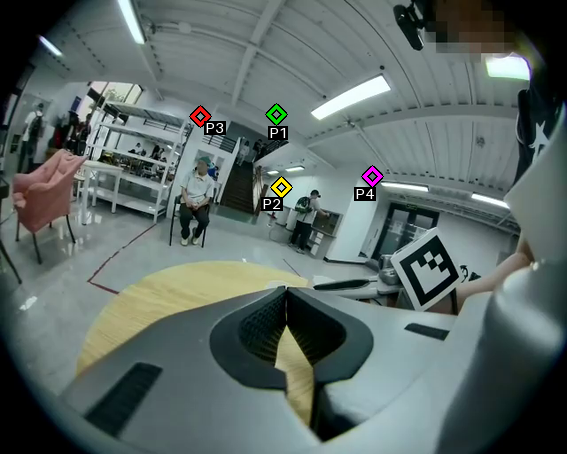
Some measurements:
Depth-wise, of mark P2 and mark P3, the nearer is mark P3.
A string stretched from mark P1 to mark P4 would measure 3.26m.
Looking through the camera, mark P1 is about 2.63m away.
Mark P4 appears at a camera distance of 3.58m.
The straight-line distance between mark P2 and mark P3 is 4.46m.
